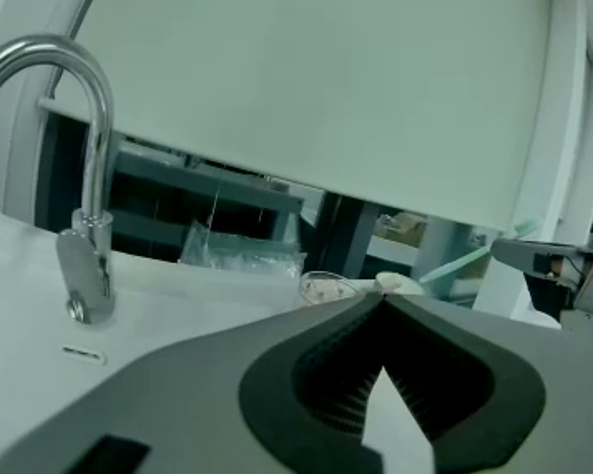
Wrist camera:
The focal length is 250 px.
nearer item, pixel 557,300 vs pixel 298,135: Pixel 557,300
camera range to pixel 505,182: 806 mm
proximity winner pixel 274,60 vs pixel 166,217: Pixel 274,60
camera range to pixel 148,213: 1078 mm
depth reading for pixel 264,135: 503 mm
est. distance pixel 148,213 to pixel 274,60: 895 mm
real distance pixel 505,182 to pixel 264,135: 1002 mm
